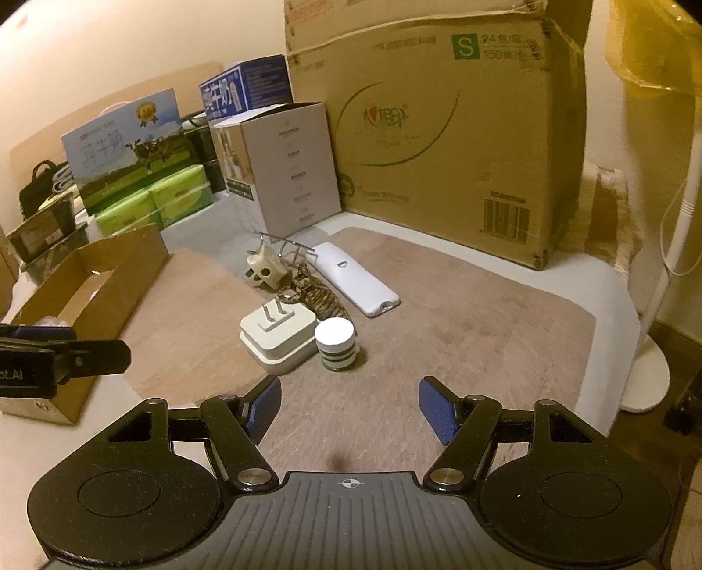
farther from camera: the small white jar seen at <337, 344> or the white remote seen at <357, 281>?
The white remote
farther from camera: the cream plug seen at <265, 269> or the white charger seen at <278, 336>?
The cream plug
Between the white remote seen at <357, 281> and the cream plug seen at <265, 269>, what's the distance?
10.4 cm
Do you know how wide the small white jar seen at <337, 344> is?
3.1 cm
